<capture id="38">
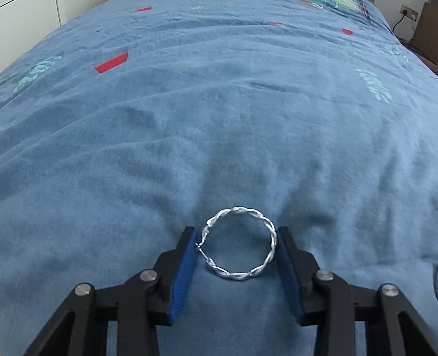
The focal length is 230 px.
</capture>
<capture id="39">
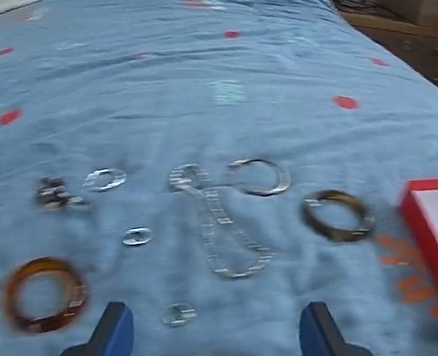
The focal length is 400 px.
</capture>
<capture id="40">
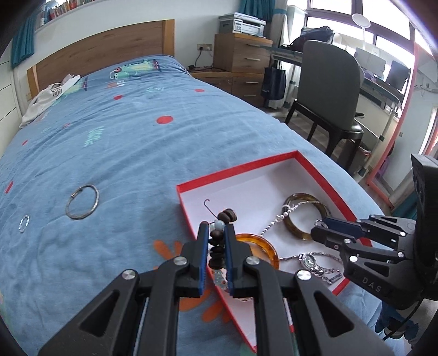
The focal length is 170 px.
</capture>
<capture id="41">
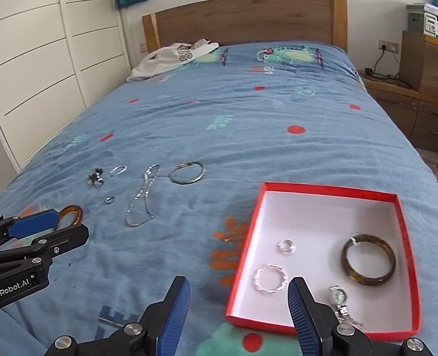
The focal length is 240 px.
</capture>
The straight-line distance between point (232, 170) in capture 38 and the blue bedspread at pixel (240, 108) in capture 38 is 6.2 centimetres.
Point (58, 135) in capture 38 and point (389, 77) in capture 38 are 45.8 centimetres apart.
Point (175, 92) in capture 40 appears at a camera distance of 57.1 centimetres.
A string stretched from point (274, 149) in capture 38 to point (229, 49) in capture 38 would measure 17.8 centimetres.
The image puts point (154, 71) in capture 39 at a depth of 70.9 centimetres.
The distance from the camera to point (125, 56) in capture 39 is 76.0 centimetres.
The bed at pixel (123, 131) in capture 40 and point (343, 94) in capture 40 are 95.8 centimetres apart.
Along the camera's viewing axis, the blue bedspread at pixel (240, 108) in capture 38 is 17.5 centimetres out.
